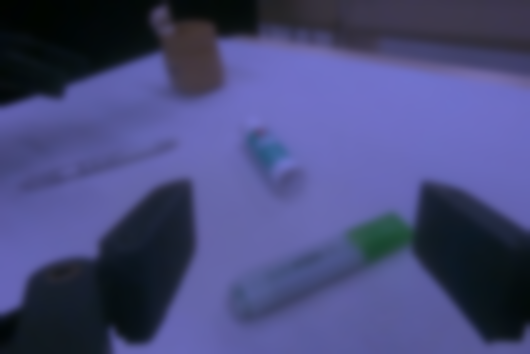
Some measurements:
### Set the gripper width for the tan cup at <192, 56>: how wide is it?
The tan cup at <192, 56> has a width of 7.1 cm.

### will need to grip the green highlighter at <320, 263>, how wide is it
The green highlighter at <320, 263> has a width of 2.4 cm.

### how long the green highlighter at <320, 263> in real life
From one end to the other, the green highlighter at <320, 263> is roughly 12.1 cm.

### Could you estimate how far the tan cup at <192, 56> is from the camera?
The tan cup at <192, 56> appears at a camera distance of 40.3 cm.

